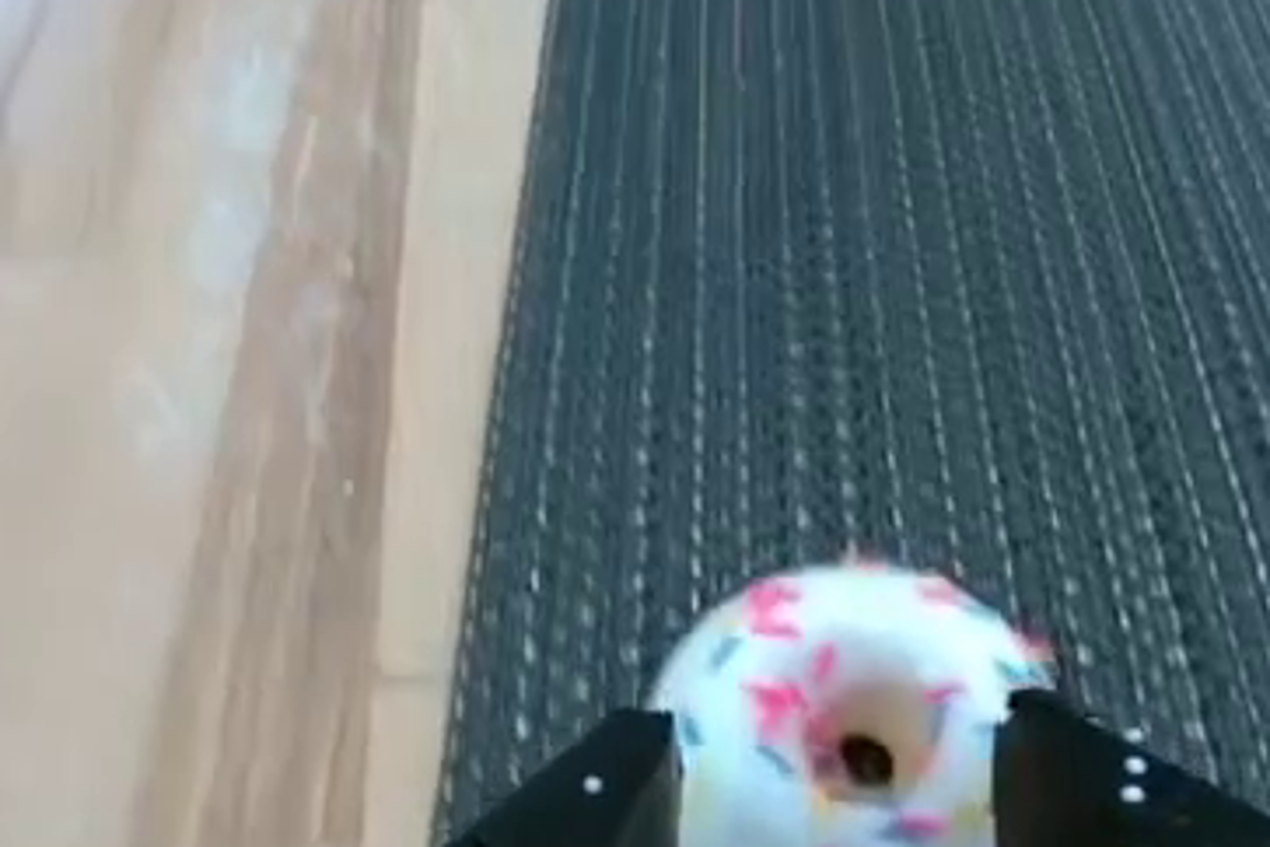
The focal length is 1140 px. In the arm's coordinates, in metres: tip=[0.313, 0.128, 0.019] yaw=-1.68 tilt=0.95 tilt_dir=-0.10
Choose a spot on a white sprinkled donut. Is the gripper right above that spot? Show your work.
White sprinkled donut: pixel (851, 775)
Spot straight below the gripper: (827, 774)
Gap right in the picture ≈ 0.004 m
Gap up in the picture ≈ 0.002 m
Picture right, in the arm's axes = (cos(yaw), sin(yaw)) = (cos(-1.68), sin(-1.68)) = (-0.109, -0.994)
Picture up, in the arm's axes = (-sin(yaw), cos(yaw)) = (0.994, -0.109)
Move = gap right × picture right + gap up × picture up = 0.004 × (-0.109, -0.994) + 0.002 × (0.994, -0.109) = (0.002, -0.004) m
Target = tip + move = (0.313, 0.128) + (0.002, -0.004) = (0.315, 0.124) m
Length of the move = √(0.002² + (-0.004)²) = 0.004 m
Lined up (within 0.02 m)? 0.004 < 0.02, so yes
